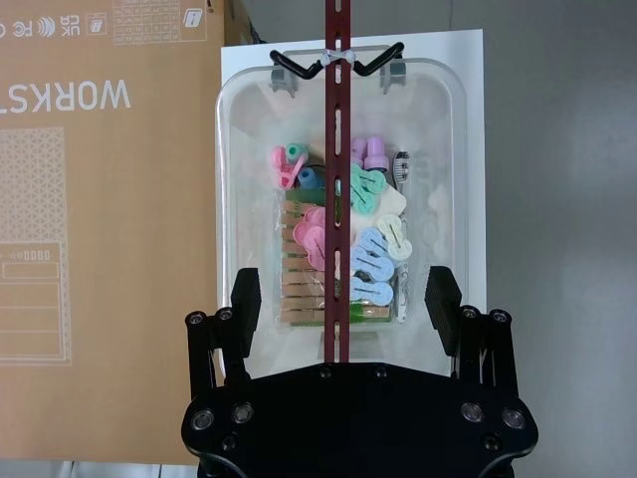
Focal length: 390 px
Question: Please tell me the depth of point [76, 58] as seen from the camera. A rough figure will do. Answer in a sentence.
Answer: Point [76, 58] appears at a camera distance of 51 cm.

Question: Does point [294, 211] appear closer to the camera than point [594, 23] in this picture? True or false?
Answer: True.

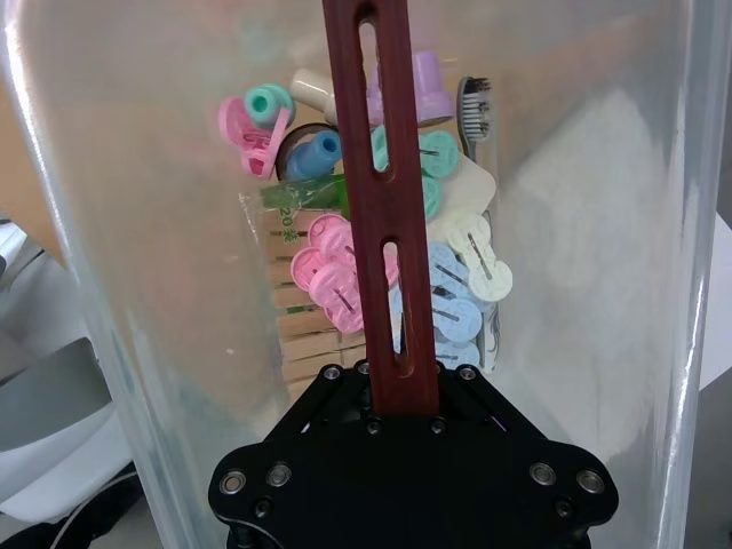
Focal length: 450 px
Question: Please tell me the depth of point [54, 387] as seen from the camera. A rough figure will do. Answer in a sentence.
Answer: Point [54, 387] appears at a camera distance of 47 cm.

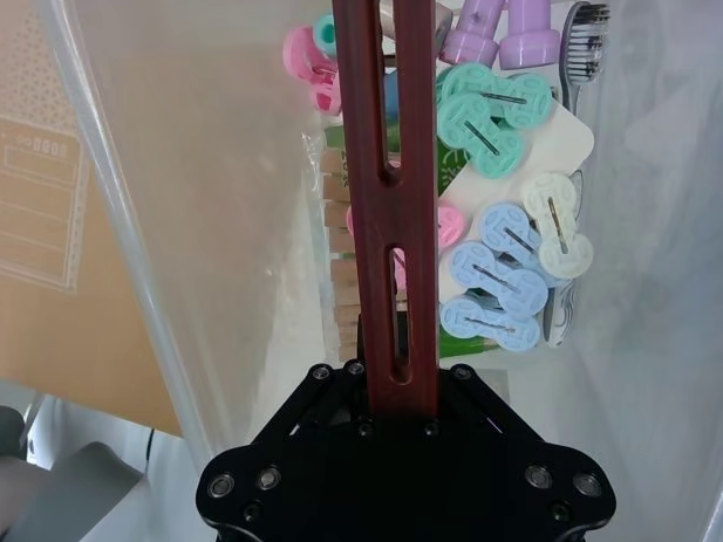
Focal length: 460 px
Question: Please tell me the depth of point [87, 466] as seen from the camera. A rough figure will do. Answer in a sentence.
Answer: Point [87, 466] appears at a camera distance of 53 cm.

